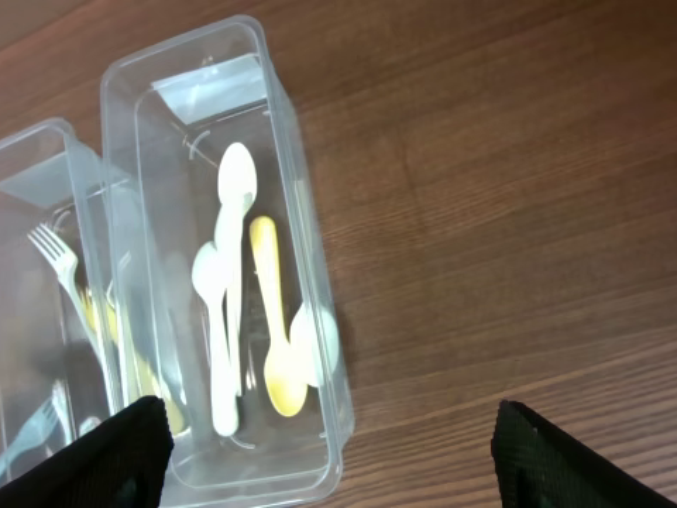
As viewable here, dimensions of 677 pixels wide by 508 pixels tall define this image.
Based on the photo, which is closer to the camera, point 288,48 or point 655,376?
point 655,376

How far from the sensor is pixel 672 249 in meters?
0.32

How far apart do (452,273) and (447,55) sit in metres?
0.19

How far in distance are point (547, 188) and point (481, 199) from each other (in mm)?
49

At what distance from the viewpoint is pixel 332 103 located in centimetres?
40.5

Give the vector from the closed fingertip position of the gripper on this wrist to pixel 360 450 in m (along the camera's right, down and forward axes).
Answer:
(0.018, 0.113, 0.247)

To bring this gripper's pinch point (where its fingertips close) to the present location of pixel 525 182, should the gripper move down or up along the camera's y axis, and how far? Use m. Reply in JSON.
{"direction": "up", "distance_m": 0.089}

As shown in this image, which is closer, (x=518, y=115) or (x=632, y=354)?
(x=632, y=354)

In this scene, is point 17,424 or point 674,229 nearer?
point 674,229

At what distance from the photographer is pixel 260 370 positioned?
0.37 meters

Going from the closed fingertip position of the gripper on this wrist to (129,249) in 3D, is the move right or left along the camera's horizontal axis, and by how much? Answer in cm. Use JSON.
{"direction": "left", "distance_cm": 15.3}

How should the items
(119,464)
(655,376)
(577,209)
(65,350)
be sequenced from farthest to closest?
1. (65,350)
2. (577,209)
3. (655,376)
4. (119,464)

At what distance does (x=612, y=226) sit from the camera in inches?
13.04

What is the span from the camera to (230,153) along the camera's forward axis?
1.278 ft

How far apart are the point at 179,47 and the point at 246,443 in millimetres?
308

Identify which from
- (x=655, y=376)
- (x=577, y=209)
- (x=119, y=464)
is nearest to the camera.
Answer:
(x=119, y=464)

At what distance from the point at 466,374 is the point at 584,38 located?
0.28m

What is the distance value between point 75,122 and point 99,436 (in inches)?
19.41

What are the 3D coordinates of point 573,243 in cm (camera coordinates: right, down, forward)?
(17.1, -0.8, 33.5)

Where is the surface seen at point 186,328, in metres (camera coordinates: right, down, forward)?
(-0.130, 0.064, 0.390)

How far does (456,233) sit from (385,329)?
92 millimetres

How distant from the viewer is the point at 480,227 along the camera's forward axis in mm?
353

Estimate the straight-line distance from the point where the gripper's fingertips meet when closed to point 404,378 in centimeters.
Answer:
26.2

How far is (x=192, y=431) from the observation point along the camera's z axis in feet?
1.22

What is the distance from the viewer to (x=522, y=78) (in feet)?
1.21

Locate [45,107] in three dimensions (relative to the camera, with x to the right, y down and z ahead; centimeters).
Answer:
(-31.7, -15.8, 48.5)

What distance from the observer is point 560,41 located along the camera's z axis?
1.205 feet
